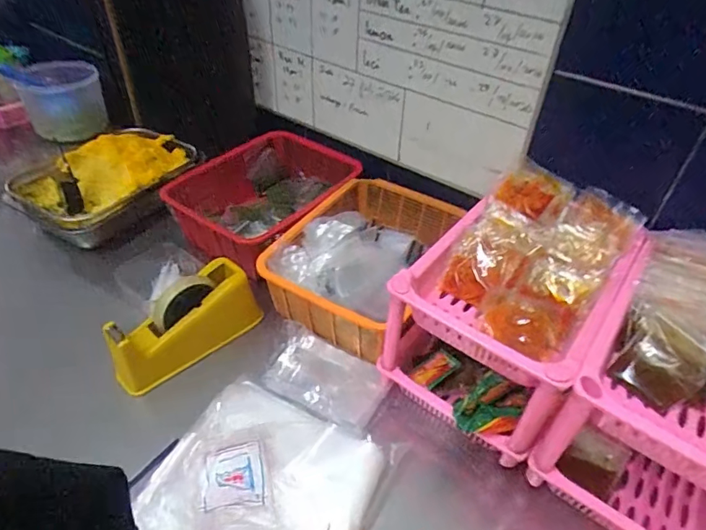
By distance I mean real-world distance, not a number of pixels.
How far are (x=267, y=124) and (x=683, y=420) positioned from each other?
868 mm

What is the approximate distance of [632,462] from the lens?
563mm

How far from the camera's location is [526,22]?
0.565 m

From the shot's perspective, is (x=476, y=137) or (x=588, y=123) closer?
(x=588, y=123)

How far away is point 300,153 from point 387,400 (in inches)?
20.76

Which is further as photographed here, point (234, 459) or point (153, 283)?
point (153, 283)

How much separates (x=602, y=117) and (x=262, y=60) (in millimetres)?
649

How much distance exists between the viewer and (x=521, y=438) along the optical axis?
1.643 ft

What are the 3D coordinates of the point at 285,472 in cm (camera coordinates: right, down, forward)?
(-7.5, 23.0, 52.6)

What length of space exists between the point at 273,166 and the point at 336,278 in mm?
323

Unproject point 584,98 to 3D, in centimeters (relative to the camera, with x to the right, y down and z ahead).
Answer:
(29.0, -20.9, 59.2)

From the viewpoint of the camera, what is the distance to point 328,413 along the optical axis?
0.582 meters

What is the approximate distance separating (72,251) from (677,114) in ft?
2.998

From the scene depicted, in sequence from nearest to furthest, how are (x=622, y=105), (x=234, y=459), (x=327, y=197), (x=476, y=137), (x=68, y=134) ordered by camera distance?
(x=234, y=459)
(x=622, y=105)
(x=476, y=137)
(x=327, y=197)
(x=68, y=134)

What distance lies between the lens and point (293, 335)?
662 millimetres

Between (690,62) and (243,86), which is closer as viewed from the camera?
(690,62)

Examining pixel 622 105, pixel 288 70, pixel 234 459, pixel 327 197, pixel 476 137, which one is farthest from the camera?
pixel 288 70

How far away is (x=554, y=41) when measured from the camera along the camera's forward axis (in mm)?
561

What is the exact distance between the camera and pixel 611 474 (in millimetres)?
522

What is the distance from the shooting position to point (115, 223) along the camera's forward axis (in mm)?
784

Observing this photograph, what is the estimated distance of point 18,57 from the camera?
124.7 cm

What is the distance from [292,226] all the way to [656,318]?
1.573ft

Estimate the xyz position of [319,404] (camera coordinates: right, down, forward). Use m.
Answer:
(-0.041, 0.174, 0.590)
